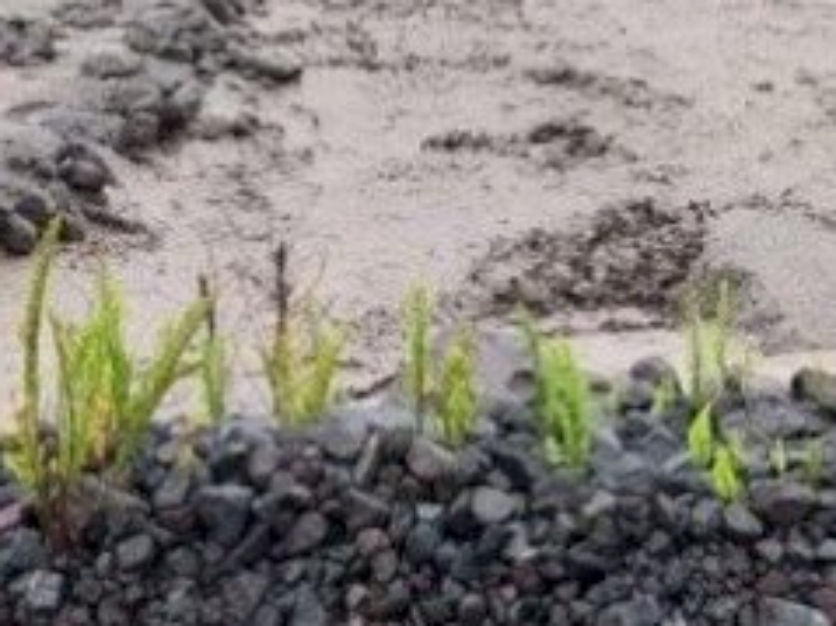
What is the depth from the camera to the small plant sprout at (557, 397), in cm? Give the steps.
Edge pixels: (558, 333), (571, 471)
Actual size across the view ≈ 27.3 cm
Size in the image = √((571 − 558)² + (471 − 333)²) = 139 px
Focal length ≈ 2290 px
Distance from the camera = focal length × actual size ÷ size in the image = 2290 × 27.3 ÷ 139 = 449.8 cm
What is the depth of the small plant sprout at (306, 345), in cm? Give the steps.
Edge pixels: (289, 246), (270, 408)
Actual size across the view ≈ 33.2 cm
Size in the image = √((289 − 270)² + (408 − 246)²) = 163 px
Distance from the camera = focal length × actual size ÷ size in the image = 2290 × 33.2 ÷ 163 = 466.4 cm
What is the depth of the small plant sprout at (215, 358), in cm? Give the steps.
Edge pixels: (211, 278), (211, 422)
Actual size across the view ≈ 29.3 cm
Size in the image = 422 − 278 = 144 px
Distance from the camera = focal length × actual size ÷ size in the image = 2290 × 29.3 ÷ 144 = 466.0 cm
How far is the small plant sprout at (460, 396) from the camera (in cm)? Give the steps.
Edge pixels: (458, 333), (457, 445)
Actual size across the view ≈ 22.2 cm
Size in the image = √((458 − 457)² + (445 − 333)²) = 112 px
Distance from the camera = focal length × actual size ÷ size in the image = 2290 × 22.2 ÷ 112 = 453.9 cm
